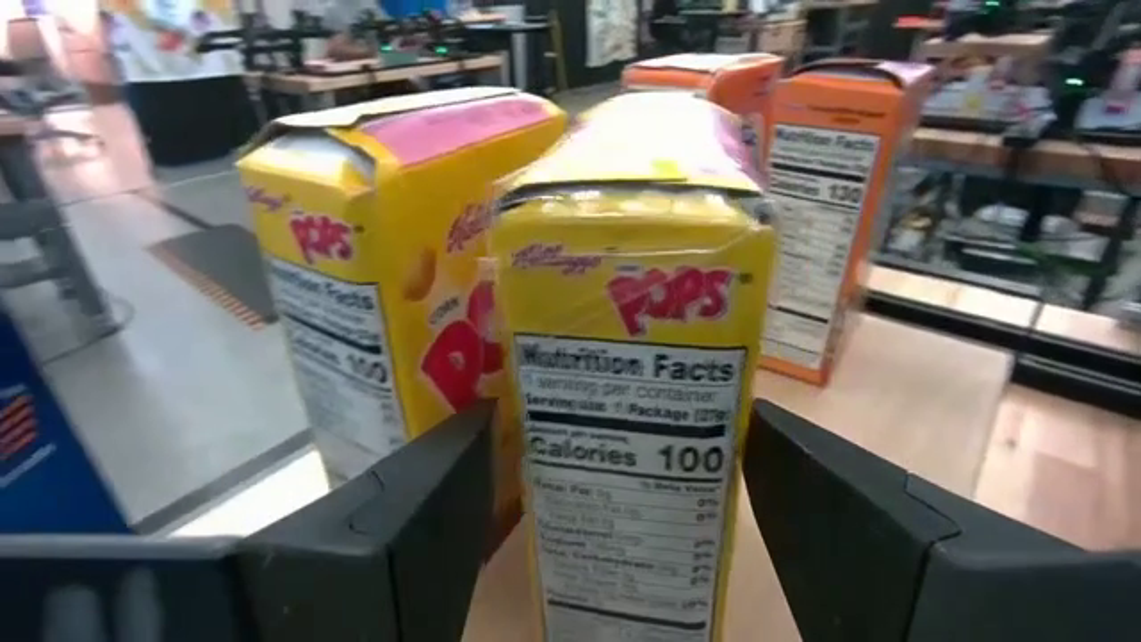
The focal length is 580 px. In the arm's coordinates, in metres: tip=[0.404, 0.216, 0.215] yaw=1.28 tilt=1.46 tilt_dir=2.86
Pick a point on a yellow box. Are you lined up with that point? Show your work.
Yellow box: pixel (635, 238)
Spot straight below the gripper: (627, 426)
Gap right in the image: about 0.000 m
Gap up in the image: about -0.014 m (as if seen from straight overhead; perspective puts the point's pixel above the landing spot)
Image right, in the arm's axes = (cos(yaw), sin(yaw)) = (cos(1.28), sin(1.28)) = (0.287, 0.958)
Image up, in the arm's axes = (-sin(yaw), cos(yaw)) = (-0.958, 0.287)
Move = gap right * image right + gap up * image up = 0.000 * (0.287, 0.958) + (-0.014) * (-0.958, 0.287) = (0.013, -0.004) m
Goal = tip + move = (0.404, 0.216) + (0.013, -0.004) = (0.417, 0.212) m
Distance to move = sqrt(0.013^2 + (-0.004)^2) = 0.014 m
Lined up (within 0.02 m)? 0.014 < 0.02, so yes
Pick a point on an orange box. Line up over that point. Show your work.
Orange box: pixel (849, 100)
Spot straight below the gripper: (627, 426)
Gap right in the image: about 0.083 m
Gap up in the image: about 0.118 m
Image right, in the arm's axes = (cos(yaw), sin(yaw)) = (cos(1.28), sin(1.28)) = (0.287, 0.958)
Image up, in the arm's axes = (-sin(yaw), cos(yaw)) = (-0.958, 0.287)
Move = gap right * image right + gap up * image up = 0.083 * (0.287, 0.958) + 0.118 * (-0.958, 0.287) = (-0.089, 0.113) m
Goal = tip + move = (0.404, 0.216) + (-0.089, 0.113) = (0.315, 0.329) m
Distance to move = sqrt((-0.089)^2 + 0.113^2) = 0.144 m
Lined up already (within 0.02 m)? 0.144 >= 0.02, so no
